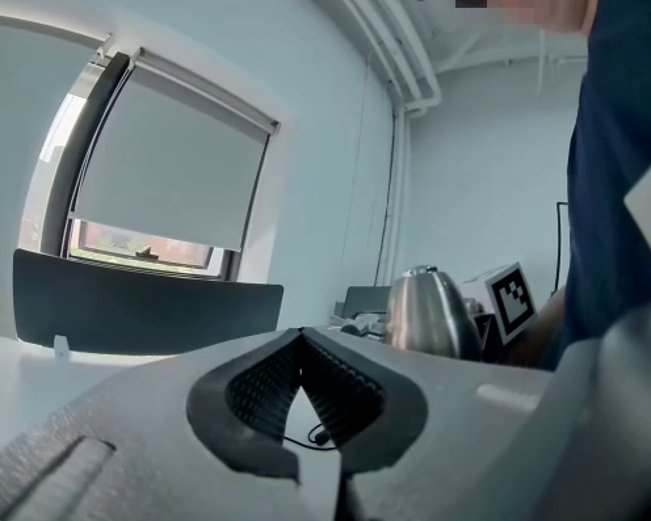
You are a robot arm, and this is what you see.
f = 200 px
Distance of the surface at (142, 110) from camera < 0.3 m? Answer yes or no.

no

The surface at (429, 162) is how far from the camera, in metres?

About 1.628 m.

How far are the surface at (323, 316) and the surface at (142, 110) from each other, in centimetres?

Estimated: 128.2 cm.

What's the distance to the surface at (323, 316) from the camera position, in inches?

The surface at (323, 316) sits about 43.9 in away.

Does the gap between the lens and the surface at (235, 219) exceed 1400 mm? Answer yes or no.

no

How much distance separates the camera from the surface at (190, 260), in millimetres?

Approximately 972 mm.

